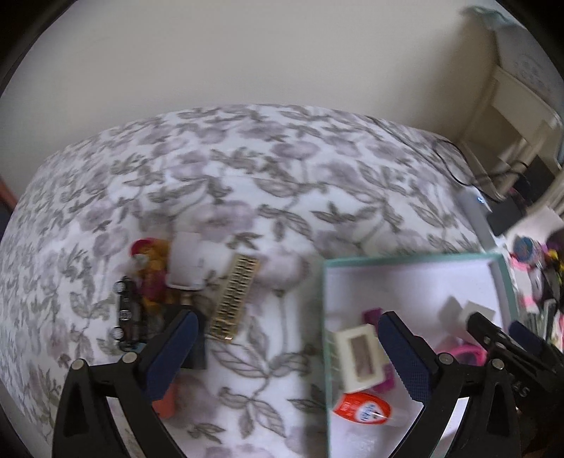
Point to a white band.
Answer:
[187,264]

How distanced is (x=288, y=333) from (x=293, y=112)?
36.9 centimetres

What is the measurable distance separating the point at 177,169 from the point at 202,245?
13.3 centimetres

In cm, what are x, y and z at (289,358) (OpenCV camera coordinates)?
(0.3, 9.6, 17.1)

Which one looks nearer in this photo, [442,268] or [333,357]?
[333,357]

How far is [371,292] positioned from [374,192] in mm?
135

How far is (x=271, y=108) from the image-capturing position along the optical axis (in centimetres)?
35.3

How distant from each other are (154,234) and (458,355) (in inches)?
14.73

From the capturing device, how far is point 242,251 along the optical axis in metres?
0.21

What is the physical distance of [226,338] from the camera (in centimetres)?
16.2

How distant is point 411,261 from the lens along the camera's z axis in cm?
19.5

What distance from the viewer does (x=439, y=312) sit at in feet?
0.62

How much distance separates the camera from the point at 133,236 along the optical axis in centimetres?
21.6

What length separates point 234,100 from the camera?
0.36 metres

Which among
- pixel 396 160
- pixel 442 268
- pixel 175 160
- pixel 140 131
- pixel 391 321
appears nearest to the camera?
pixel 391 321

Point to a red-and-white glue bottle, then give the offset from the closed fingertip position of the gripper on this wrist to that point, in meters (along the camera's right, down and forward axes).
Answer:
(363, 410), offset (0.063, 0.096, -0.001)

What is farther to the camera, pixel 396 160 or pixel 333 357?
pixel 396 160

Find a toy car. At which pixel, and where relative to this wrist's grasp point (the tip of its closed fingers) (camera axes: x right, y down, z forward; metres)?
(127, 317), offset (-0.141, 0.028, 0.018)

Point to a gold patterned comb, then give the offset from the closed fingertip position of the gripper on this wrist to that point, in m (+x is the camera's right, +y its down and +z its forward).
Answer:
(234, 299), offset (-0.043, 0.010, 0.048)

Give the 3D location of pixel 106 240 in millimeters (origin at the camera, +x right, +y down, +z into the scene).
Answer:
(-232, -10, 211)

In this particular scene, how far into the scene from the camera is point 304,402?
15.2 cm
